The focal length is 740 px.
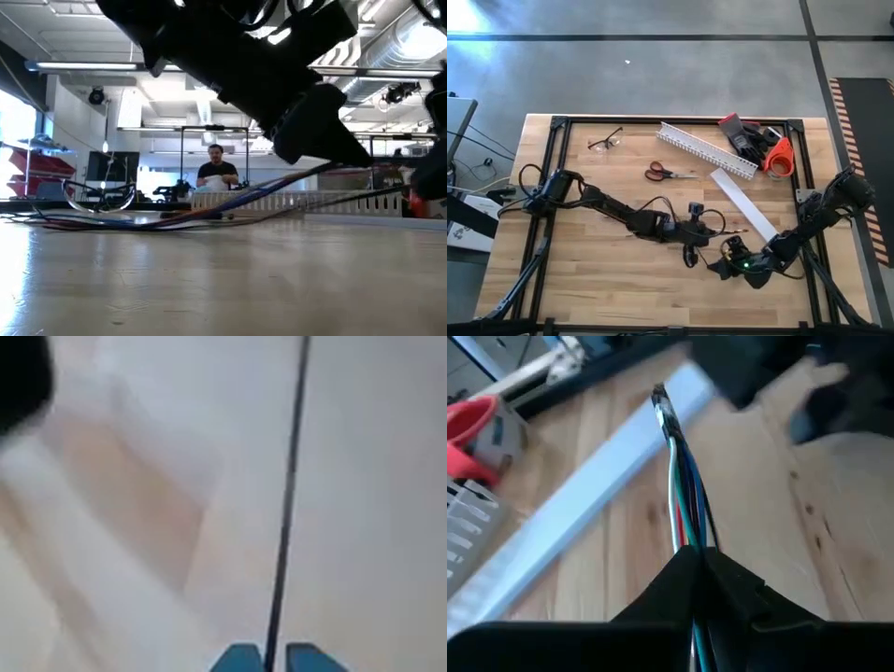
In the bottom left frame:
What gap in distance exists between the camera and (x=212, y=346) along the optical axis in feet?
0.61

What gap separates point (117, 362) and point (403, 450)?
118 millimetres

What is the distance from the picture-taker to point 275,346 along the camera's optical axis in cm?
16.5

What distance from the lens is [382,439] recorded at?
5.42 inches

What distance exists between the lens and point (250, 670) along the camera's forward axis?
0.09 m

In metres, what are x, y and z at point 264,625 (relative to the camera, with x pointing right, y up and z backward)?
(0.009, -0.027, -0.162)

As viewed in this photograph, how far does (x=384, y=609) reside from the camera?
13.4 centimetres

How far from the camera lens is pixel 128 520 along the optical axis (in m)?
0.21

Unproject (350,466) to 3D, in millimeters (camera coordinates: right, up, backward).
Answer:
(25, 7, -144)

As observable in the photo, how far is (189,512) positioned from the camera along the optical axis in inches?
7.43

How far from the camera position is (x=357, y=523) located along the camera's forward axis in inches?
5.57

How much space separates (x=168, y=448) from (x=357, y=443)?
6.9 centimetres

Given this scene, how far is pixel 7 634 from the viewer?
0.948 ft

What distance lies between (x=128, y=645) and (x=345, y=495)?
0.306 ft

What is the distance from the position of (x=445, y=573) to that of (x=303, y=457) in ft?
0.14

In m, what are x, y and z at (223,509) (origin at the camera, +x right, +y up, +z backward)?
(0.000, -0.002, -0.177)
